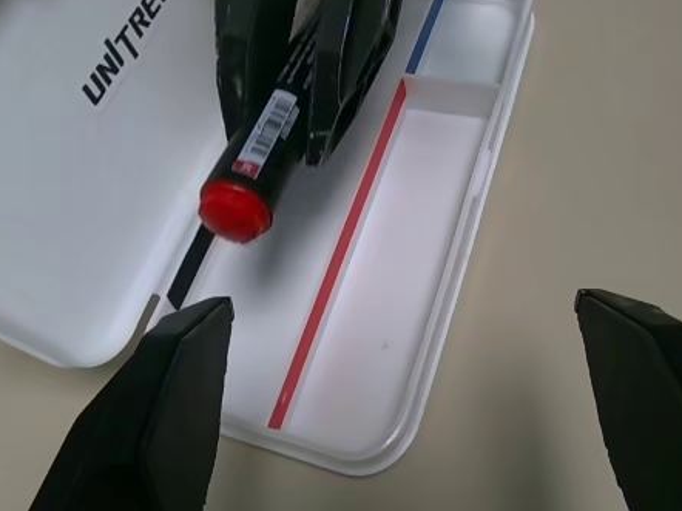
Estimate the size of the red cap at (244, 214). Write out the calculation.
Actual size ≈ 1.7 cm
Edge pixels: (201, 200), (271, 224)
Apparent size = √((271 − 201)² + (224 − 200)²) = 74 px
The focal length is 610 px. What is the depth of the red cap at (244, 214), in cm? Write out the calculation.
Distance from the camera = focal length × actual size ÷ apparent size = 610 × 1.7 ÷ 74 = 14.0 cm
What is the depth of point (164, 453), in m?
0.086
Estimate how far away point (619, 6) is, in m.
0.243
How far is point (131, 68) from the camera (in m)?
0.191
